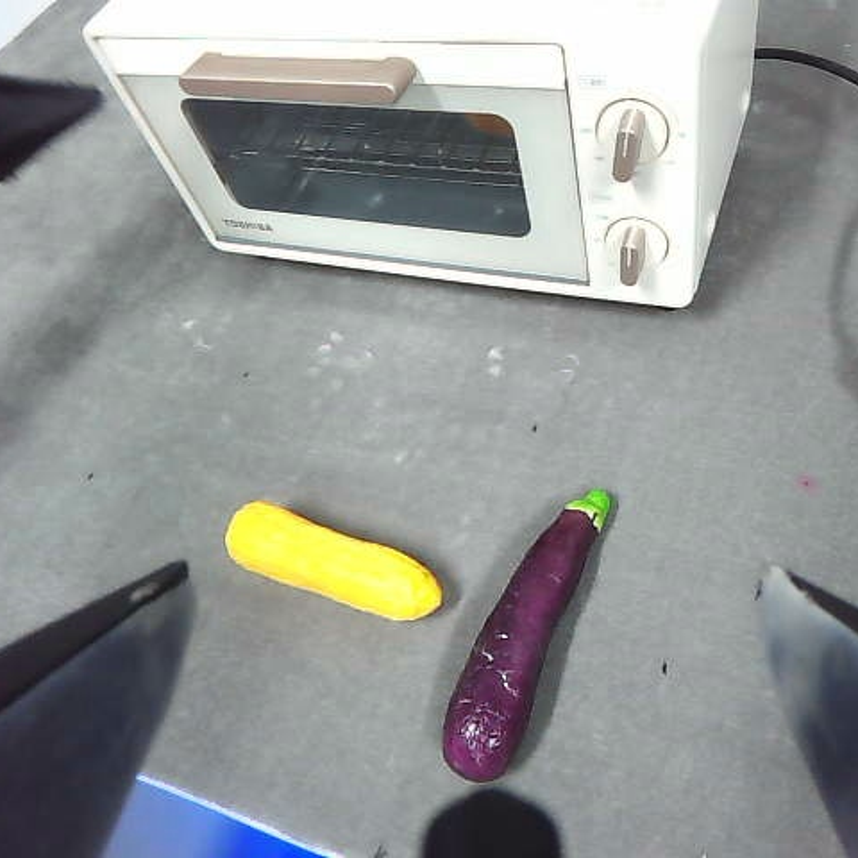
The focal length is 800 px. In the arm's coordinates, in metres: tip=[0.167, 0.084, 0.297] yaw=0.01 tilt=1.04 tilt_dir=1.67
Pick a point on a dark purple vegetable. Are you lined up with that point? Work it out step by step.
Dark purple vegetable: at (521, 642)
Going straight down, the gripper lands: below the picture
Offset right in the picture ~ -0.013 m
Offset up in the picture ~ 0.093 m
Picture right, in the arm's axes = (cos(yaw), sin(yaw)) = (cos(0.01), sin(0.01)) = (1.000, 0.010)
Picture up, in the arm's axes = (-sin(yaw), cos(yaw)) = (-0.010, 1.000)
Move = offset right * picture right + offset up * picture up = -0.013 * (1.000, 0.010) + 0.093 * (-0.010, 1.000) = (-0.014, 0.093) m
New position = tip + move = (0.167, 0.084) + (-0.014, 0.093) = (0.153, 0.177) m
Distance to move = sqrt((-0.014)**2 + 0.093**2) = 0.094 m
Lined up (within 0.02 m)? 0.094 >= 0.02, so no
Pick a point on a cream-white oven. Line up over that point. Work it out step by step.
Cream-white oven: at (429, 152)
Going straight down, the gripper lands: below the picture
Offset right in the picture ~ -0.050 m
Offset up in the picture ~ 0.349 m
Picture right, in the arm's axes = (cos(yaw), sin(yaw)) = (cos(0.01), sin(0.01)) = (1.000, 0.010)
Picture up, in the arm's axes = (-sin(yaw), cos(yaw)) = (-0.010, 1.000)
Move = offset right * picture right + offset up * picture up = -0.050 * (1.000, 0.010) + 0.349 * (-0.010, 1.000) = (-0.053, 0.348) m
New position = tip + move = (0.167, 0.084) + (-0.053, 0.348) = (0.114, 0.432) m
Distance to move = sqrt((-0.053)**2 + 0.348**2) = 0.352 m
Lined up before the move (within 0.02 m)? 0.352 >= 0.02, so no
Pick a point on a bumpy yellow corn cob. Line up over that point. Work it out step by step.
Bumpy yellow corn cob: at (331, 560)
Going straight down, the gripper lands: below the picture
Offset right in the picture ~ -0.114 m
Offset up in the picture ~ 0.145 m
Picture right, in the arm's axes = (cos(yaw), sin(yaw)) = (cos(0.01), sin(0.01)) = (1.000, 0.010)
Picture up, in the arm's axes = (-sin(yaw), cos(yaw)) = (-0.010, 1.000)
Move = offset right * picture right + offset up * picture up = -0.114 * (1.000, 0.010) + 0.145 * (-0.010, 1.000) = (-0.115, 0.144) m
New position = tip + move = (0.167, 0.084) + (-0.115, 0.144) = (0.052, 0.228) m
Distance to move = sqrt((-0.115)**2 + 0.144**2) = 0.184 m
Lined up before the move (within 0.02 m)? 0.184 >= 0.02, so no
